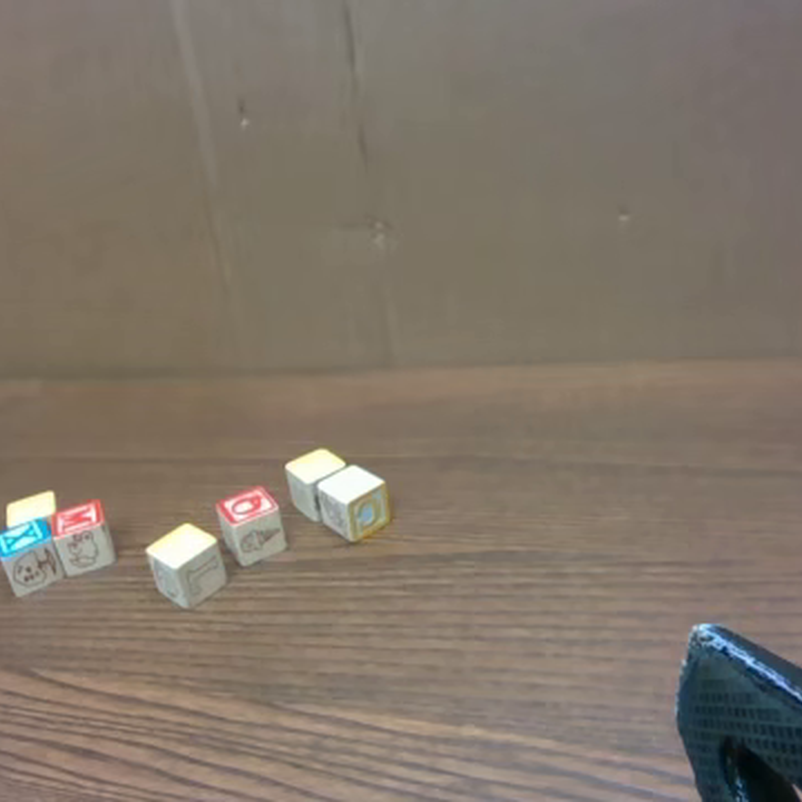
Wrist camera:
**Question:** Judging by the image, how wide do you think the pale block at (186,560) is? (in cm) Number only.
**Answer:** 3.8

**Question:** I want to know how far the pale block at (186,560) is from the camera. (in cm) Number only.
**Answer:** 38.9

